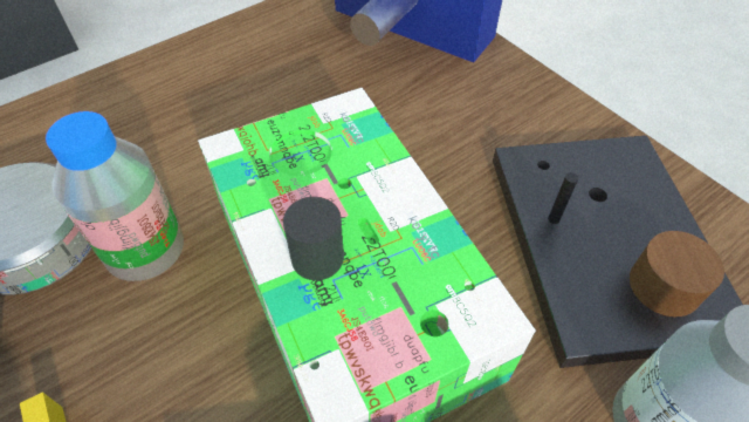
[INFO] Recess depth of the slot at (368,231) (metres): 0.005
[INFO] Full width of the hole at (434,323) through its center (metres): 0.014
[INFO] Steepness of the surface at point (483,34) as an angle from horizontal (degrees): 89
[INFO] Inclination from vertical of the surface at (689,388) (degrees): 27
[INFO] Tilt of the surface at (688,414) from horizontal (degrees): 89
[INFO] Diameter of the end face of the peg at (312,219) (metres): 0.027
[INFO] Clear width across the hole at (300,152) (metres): 0.037
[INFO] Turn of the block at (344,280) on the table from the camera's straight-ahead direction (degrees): 26
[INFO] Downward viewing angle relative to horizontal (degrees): 53
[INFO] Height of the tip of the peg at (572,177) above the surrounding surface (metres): 0.042
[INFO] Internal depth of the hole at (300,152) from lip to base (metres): 0.004
